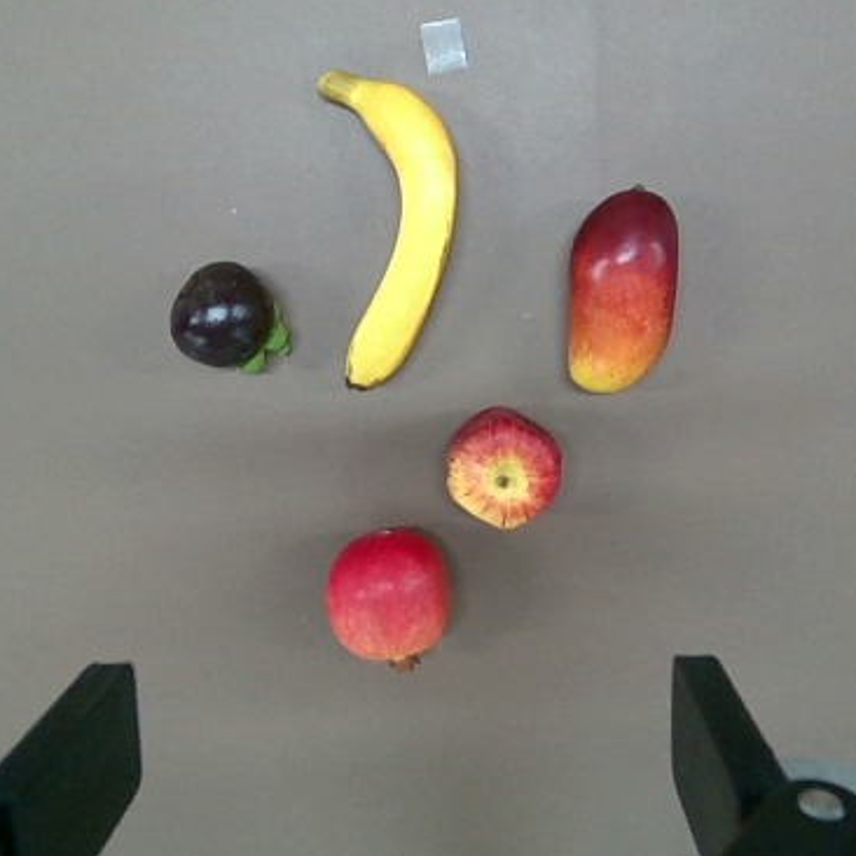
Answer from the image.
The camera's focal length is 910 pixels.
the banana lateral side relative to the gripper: left
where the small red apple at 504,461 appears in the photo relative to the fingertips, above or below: above
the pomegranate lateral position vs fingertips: left by 3.6 cm
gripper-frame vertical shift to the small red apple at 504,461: down by 4.1 cm
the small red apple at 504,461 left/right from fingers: right by 3.0 cm
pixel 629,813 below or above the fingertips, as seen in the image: below
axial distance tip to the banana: 37.1 cm
